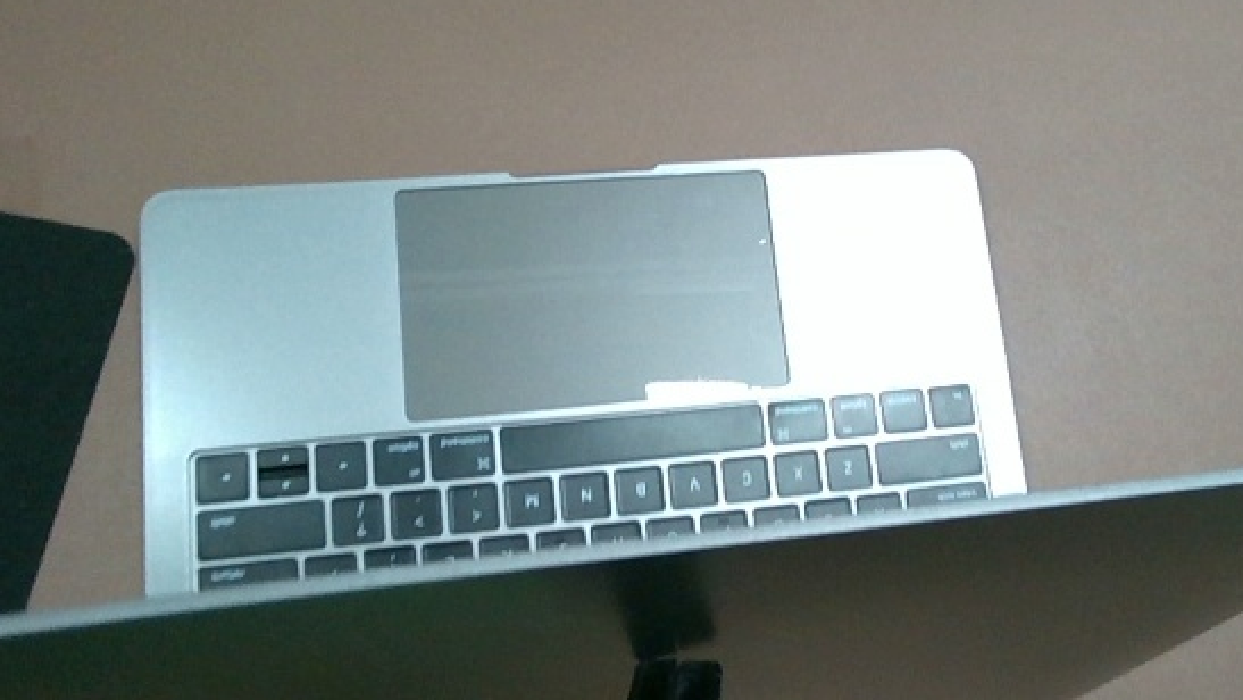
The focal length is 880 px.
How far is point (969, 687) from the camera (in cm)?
25.3
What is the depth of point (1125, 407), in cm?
34.4
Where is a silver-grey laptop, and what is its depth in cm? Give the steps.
Location: (401, 373)
Edge pixels: (143, 394), (999, 317)
Size in pixels = √((999 - 143)² + (394 - 317)²) = 859 px
Real size ≈ 30.3 cm
Distance from the camera = focal length · real size / size in pixels = 880 · 30.3 / 859 = 31.0 cm
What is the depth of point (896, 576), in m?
0.148
